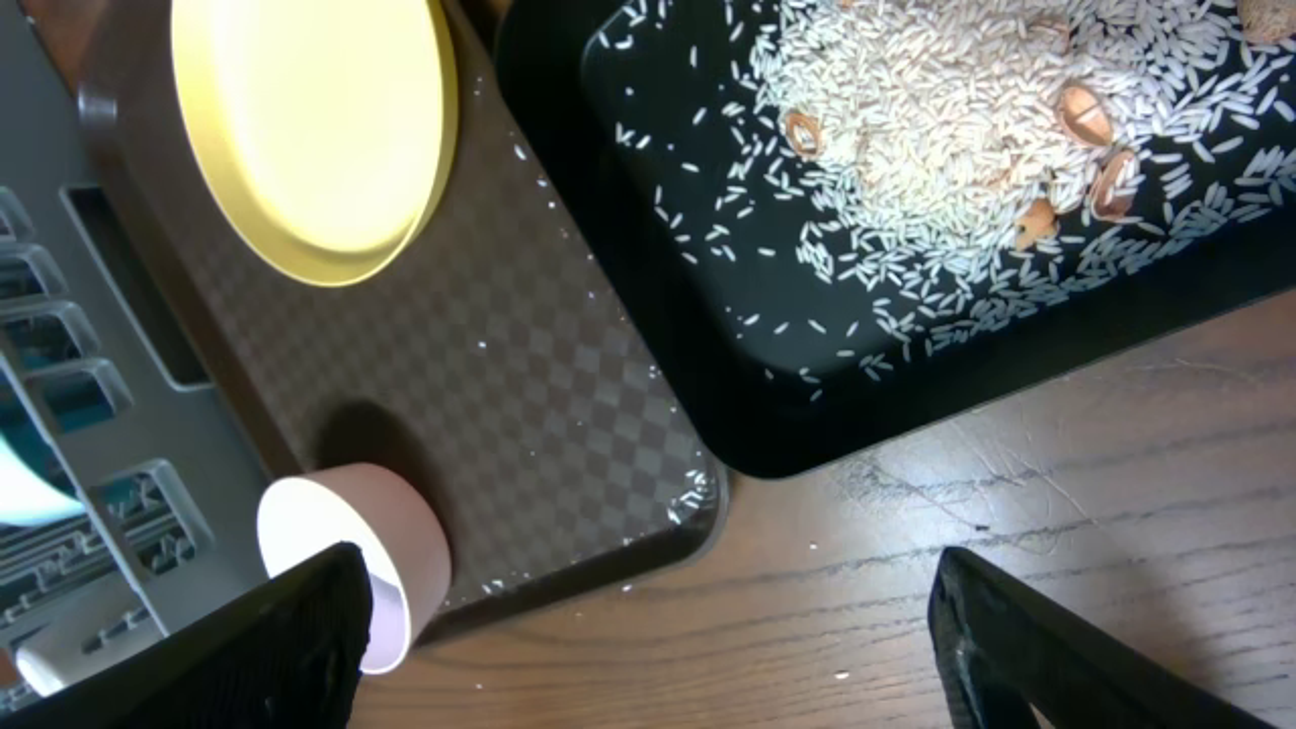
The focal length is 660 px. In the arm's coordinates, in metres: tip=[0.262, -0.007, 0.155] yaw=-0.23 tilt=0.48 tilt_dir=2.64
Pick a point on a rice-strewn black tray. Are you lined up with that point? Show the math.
Rice-strewn black tray: pixel (776, 434)
Going straight down, the gripper lands at: (851, 337)
Gap right in the image ≈ -0.022 m
Gap up in the image ≈ -0.039 m
Image right, in the arm's axes = (cos(yaw), sin(yaw)) = (cos(-0.23), sin(-0.23)) = (0.974, -0.228)
Image up, in the arm's axes = (-sin(yaw), cos(yaw)) = (0.228, 0.974)
Move = gap right × image right + gap up × image up = -0.022 × (0.974, -0.228) + (-0.039) × (0.228, 0.974) = (-0.030, -0.033) m
New position = tip + move = (0.262, -0.007) + (-0.030, -0.033) = (0.232, -0.040) m
Length of the move = √((-0.030)² + (-0.033)²) = 0.045 m
Lined up (within 0.02 m)? 0.045 ≥ 0.02, so no
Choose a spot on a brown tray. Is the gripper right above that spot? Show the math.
Brown tray: pixel (460, 371)
Going straight down, the gripper lands at: (851, 337)
Gap right in the image ≈ -0.186 m
Gap up in the image ≈ -0.043 m
Image right, in the arm's axes = (cos(yaw), sin(yaw)) = (cos(-0.23), sin(-0.23)) = (0.974, -0.228)
Image up, in the arm's axes = (-sin(yaw), cos(yaw)) = (0.228, 0.974)
Move = gap right × image right + gap up × image up = -0.186 × (0.974, -0.228) + (-0.043) × (0.228, 0.974) = (-0.191, 0.001) m
New position = tip + move = (0.262, -0.007) + (-0.191, 0.001) = (0.071, -0.006) m
Length of the move = √((-0.191)² + 0.001²) = 0.191 m
Lined up (within 0.02 m)? 0.191 ≥ 0.02, so no
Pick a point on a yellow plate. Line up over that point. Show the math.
Yellow plate: pixel (316, 84)
Going straight down, the gripper lands at: (851, 337)
Gap right in the image ≈ -0.261 m
Gap up in the image ≈ 0.095 m
Image right, in the arm's axes = (cos(yaw), sin(yaw)) = (cos(-0.23), sin(-0.23)) = (0.974, -0.228)
Image up, in the arm's axes = (-sin(yaw), cos(yaw)) = (0.228, 0.974)
Move = gap right × image right + gap up × image up = -0.261 × (0.974, -0.228) + 0.095 × (0.228, 0.974) = (-0.233, 0.152) m
New position = tip + move = (0.262, -0.007) + (-0.233, 0.152) = (0.029, 0.145) m
Length of the move = √((-0.233)² + 0.152²) = 0.278 m
Lined up before moving (within 0.02 m)? 0.278 ≥ 0.02, so no
